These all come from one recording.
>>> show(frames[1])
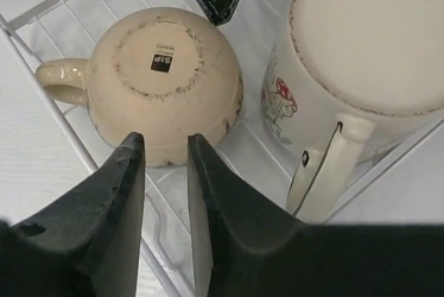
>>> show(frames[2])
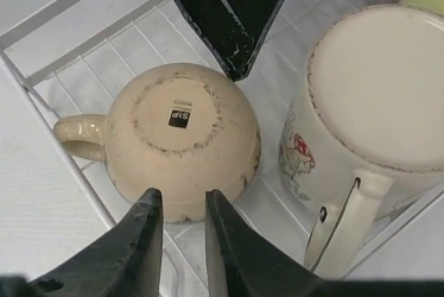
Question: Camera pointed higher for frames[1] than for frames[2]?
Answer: No.

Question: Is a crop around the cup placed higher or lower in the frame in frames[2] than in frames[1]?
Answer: Lower.

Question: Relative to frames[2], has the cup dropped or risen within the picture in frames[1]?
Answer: Risen.

